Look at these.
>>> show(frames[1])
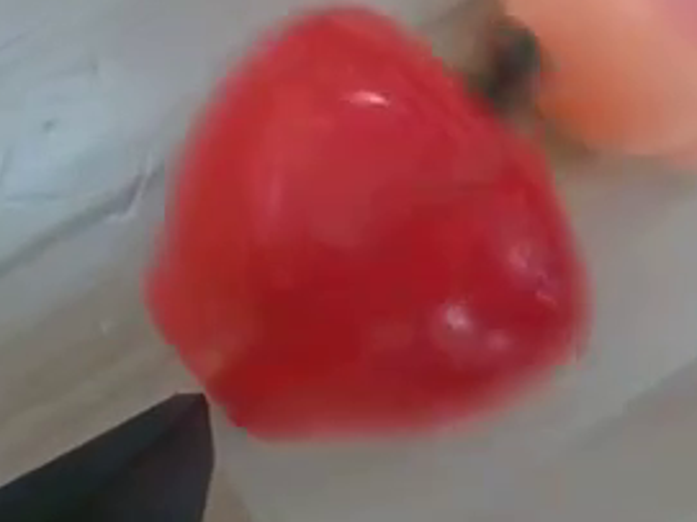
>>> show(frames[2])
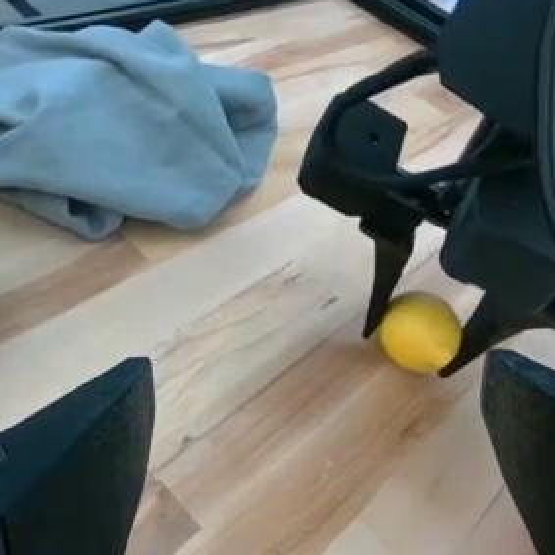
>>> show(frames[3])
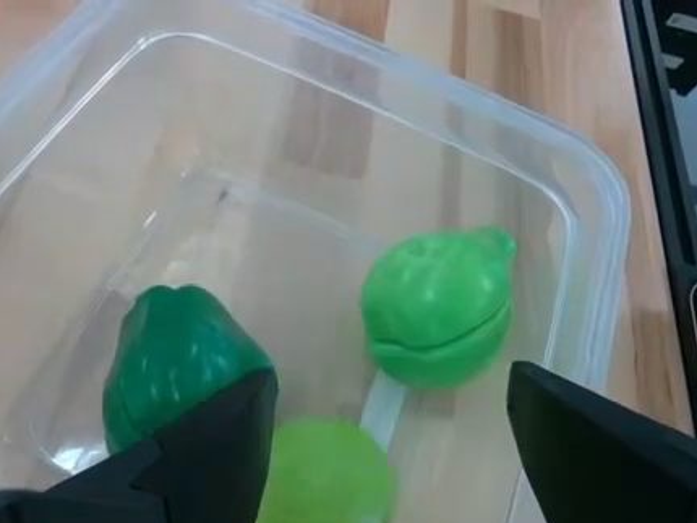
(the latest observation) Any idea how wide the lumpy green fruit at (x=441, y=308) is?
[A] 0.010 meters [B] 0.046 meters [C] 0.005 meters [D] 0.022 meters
B
